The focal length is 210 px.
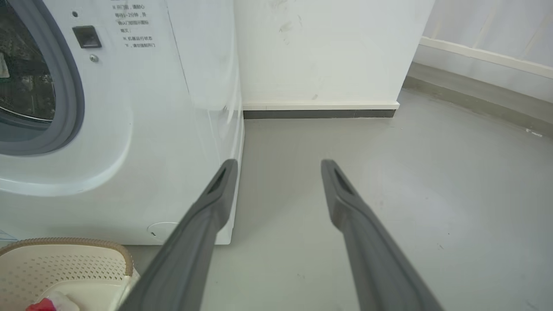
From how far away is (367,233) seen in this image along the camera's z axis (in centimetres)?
7.1

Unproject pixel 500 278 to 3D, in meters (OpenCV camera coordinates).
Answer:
(0.534, 0.300, 0.467)

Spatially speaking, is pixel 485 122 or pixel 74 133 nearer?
pixel 74 133

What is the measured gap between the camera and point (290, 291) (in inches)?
18.18

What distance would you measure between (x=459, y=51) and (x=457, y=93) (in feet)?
0.96

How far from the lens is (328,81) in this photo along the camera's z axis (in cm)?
84.7

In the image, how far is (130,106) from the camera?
0.26 meters

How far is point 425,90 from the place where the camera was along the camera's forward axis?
1144 mm

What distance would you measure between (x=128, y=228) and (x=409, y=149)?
922mm

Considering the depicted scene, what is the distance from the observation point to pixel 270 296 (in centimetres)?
45.5

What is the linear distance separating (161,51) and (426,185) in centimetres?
79.2

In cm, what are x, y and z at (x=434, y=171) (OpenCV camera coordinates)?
(55.3, 6.7, 72.5)

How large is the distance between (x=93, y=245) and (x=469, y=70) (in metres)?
1.77

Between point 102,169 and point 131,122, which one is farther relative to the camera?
point 102,169

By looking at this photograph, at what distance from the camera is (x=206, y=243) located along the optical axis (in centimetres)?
7.3

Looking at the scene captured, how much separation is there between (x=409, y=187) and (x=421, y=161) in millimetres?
153

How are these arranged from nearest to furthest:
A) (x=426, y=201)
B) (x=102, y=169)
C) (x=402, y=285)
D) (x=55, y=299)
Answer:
(x=402, y=285) → (x=102, y=169) → (x=55, y=299) → (x=426, y=201)

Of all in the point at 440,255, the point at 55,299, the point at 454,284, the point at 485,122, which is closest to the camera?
the point at 55,299

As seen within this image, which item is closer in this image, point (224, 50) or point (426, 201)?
point (224, 50)

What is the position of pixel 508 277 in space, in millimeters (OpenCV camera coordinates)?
(556, 300, 467)

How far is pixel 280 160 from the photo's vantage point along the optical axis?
30.29 inches

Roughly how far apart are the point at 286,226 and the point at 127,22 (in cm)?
52.9

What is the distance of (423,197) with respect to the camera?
647 mm
